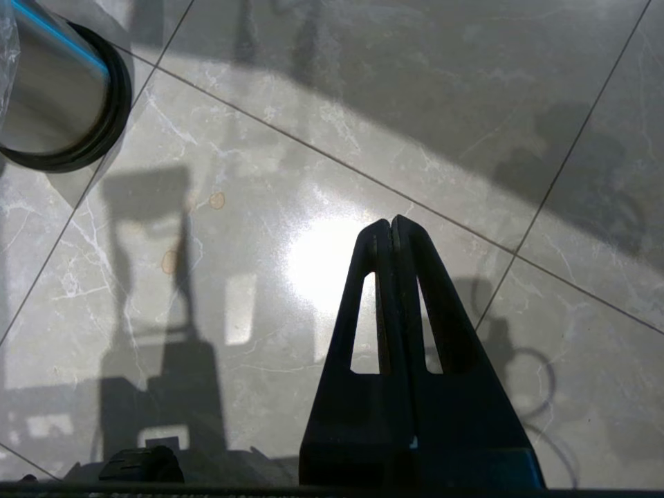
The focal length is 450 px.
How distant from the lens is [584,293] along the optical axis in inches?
22.87

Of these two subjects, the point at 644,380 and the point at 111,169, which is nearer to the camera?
the point at 644,380

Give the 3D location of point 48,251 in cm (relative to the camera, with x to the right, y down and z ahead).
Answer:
(-42.2, 0.4, 67.9)

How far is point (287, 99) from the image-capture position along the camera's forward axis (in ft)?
2.131

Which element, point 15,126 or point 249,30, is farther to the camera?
point 249,30

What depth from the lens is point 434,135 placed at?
62.1 centimetres

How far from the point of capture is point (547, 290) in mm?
586

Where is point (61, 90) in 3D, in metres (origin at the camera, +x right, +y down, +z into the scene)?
(-0.340, -0.201, 0.575)

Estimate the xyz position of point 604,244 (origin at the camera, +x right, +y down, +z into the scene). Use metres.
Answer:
(0.374, -0.006, 0.582)

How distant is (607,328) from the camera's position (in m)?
0.575

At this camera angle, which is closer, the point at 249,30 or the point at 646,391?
the point at 646,391

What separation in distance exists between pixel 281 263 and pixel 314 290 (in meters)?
0.060

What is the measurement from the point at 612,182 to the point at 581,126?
0.291 ft

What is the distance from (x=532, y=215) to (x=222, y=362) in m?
0.482

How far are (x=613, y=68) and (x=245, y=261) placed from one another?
0.587 metres

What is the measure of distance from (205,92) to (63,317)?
15.49 inches

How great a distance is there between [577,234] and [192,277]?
0.545 metres

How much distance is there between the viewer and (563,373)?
22.76 inches

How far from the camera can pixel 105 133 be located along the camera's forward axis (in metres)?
0.662

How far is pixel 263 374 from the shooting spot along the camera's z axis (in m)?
0.630

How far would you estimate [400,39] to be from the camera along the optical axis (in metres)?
0.634
